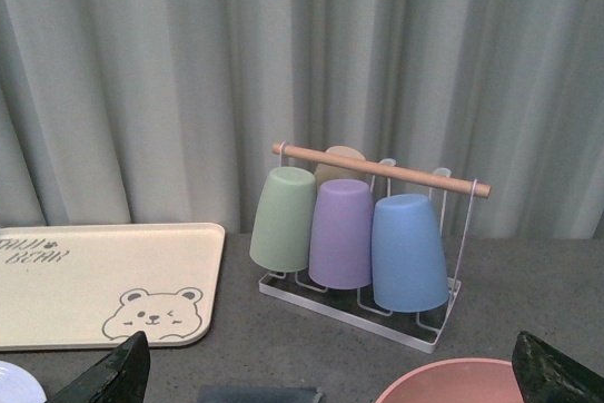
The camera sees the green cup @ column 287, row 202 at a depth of 48.5 centimeters.
